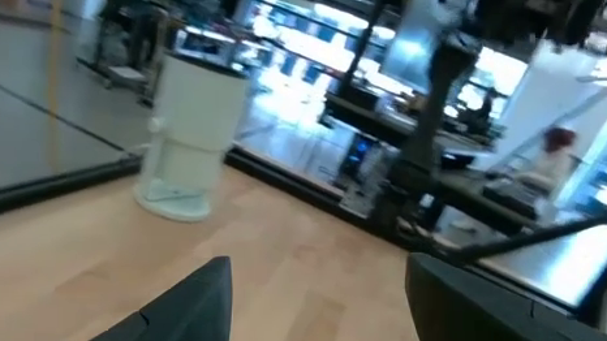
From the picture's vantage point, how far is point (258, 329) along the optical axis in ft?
1.30

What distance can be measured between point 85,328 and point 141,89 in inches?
176.55

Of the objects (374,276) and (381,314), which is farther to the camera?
(374,276)

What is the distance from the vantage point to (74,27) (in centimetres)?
500.0

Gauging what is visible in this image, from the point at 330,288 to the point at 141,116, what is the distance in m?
3.60

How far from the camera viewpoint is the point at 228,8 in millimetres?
4568

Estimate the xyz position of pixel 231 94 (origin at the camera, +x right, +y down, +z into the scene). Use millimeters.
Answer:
(-85, -89, 495)

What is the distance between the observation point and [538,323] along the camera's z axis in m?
0.07

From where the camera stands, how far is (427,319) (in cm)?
9.3

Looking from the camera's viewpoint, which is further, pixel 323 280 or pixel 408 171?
pixel 408 171

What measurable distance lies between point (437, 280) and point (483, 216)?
1.19 meters

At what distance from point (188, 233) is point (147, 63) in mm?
4402

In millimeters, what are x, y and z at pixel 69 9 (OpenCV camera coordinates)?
(-2773, -1905, 4913)

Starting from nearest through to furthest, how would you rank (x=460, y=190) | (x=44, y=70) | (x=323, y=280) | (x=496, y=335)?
(x=496, y=335)
(x=323, y=280)
(x=460, y=190)
(x=44, y=70)

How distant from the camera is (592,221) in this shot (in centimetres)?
71.4

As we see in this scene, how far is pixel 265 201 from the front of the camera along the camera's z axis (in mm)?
718

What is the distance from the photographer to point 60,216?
43.8cm
